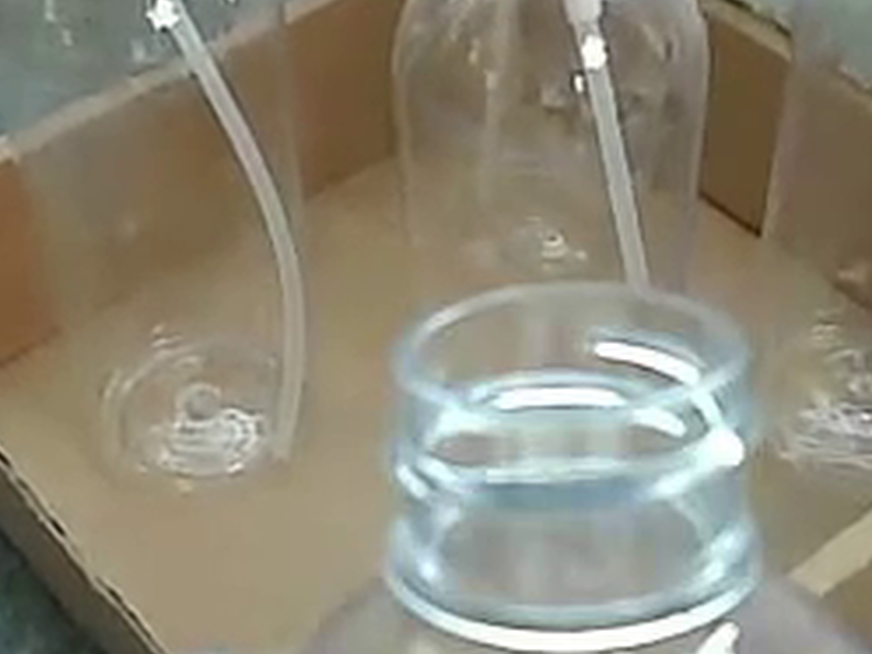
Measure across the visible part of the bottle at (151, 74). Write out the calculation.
Actual span ≈ 4.1 cm
Edge pixels: (6, 95), (287, 55)
Span in the image = sqrt((287 - 6)^2 + (95 - 55)^2) = 284 px
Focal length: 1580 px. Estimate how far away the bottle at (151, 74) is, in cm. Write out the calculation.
Distance = focal length * actual span / span in the image = 1580 * 4.1 / 284 = 22.8 cm
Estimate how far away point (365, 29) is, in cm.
30.2
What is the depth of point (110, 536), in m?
0.269
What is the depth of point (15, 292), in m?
0.287
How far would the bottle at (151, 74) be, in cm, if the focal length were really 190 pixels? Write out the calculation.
Distance = focal length * actual span / span in the image = 190 * 4.1 / 284 = 2.7 cm
